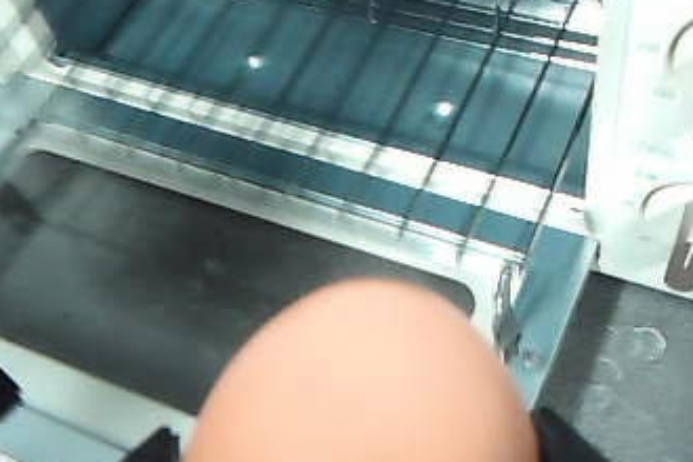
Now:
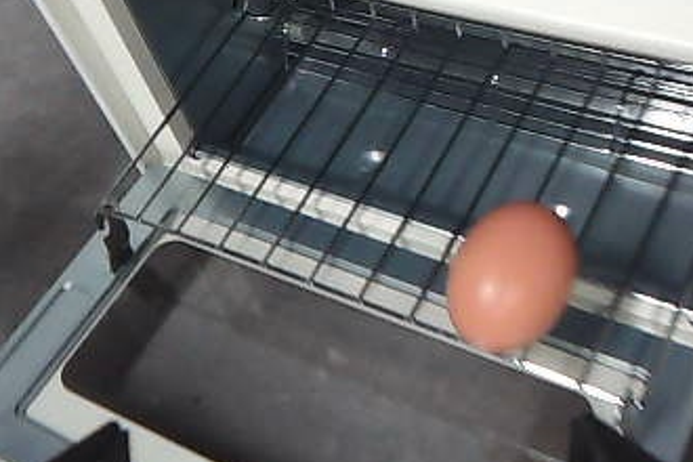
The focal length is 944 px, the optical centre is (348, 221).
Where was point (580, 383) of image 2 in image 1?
[457, 271]
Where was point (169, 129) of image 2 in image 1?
[26, 30]
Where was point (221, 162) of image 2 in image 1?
[86, 69]
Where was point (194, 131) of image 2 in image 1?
[54, 33]
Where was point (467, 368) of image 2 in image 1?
[347, 265]
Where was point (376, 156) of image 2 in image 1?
[255, 61]
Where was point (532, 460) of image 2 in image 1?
hidden
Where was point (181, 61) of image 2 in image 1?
out of view
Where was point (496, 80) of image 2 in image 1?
out of view
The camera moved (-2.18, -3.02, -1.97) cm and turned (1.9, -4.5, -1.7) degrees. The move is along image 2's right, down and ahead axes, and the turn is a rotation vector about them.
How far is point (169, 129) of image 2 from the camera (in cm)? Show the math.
In image 1: (26, 30)
Lens distortion: small
Corrected for the turn = (26, 30) rotated by (-1.9, 4.5, 1.7) degrees = (114, 58)
Disparity in y = 58 - 129 = -71 px
Pixels from centre = 58 - 221 = -163 px
Depth = (focal length × move down - pixels from centre × move ahead) / disparity = (944 × (-3.02) - (-163) × (-1.97)) / (-71) = (-2850.88 - 321.11) / (-71) = -3171.99 / (-71) = 44.7 cm
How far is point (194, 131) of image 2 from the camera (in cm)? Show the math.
In image 1: (54, 33)
Lens distortion: small
Corrected for the turn = (54, 33) rotated by (-1.9, 4.5, 1.7) degrees = (140, 62)
Disparity in y = 62 - 131 = -69 px
Pixels from centre = 62 - 221 = -159 px
Depth = (focal length × move down - pixels from centre × move ahead) / disparity = (944 × (-3.02) - (-159) × (-1.97)) / (-69) = (-2850.88 - 313.23) / (-69) = -3164.11 / (-69) = 45.9 cm
